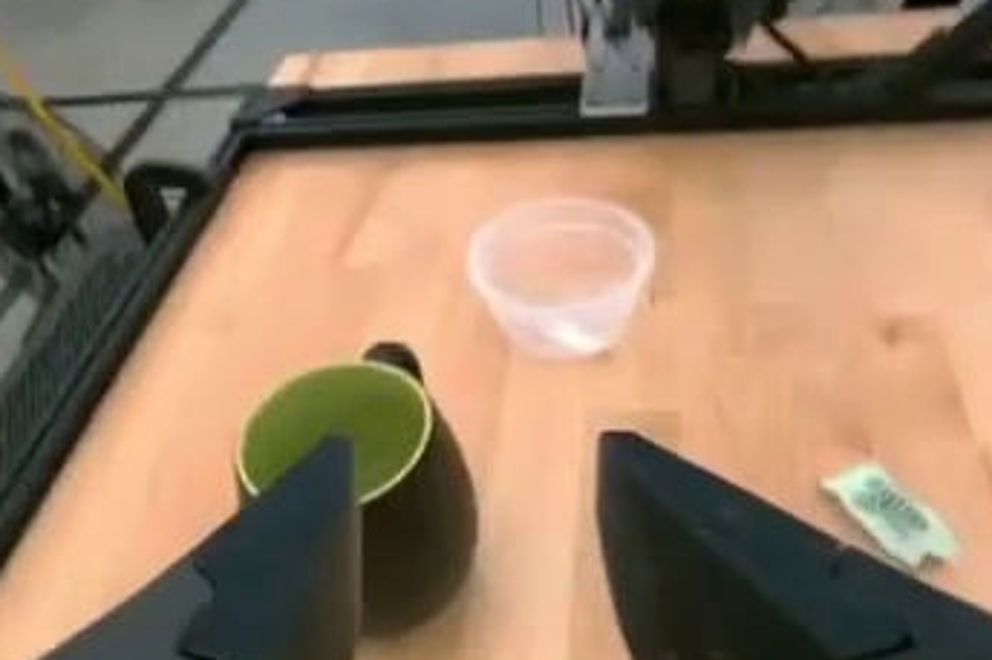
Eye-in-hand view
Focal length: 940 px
### Range to the green mug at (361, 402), in centimetres?
41.6

### How far is the green mug laterally from where the fingertips are, in centimetres? Positive means left.
+2.2

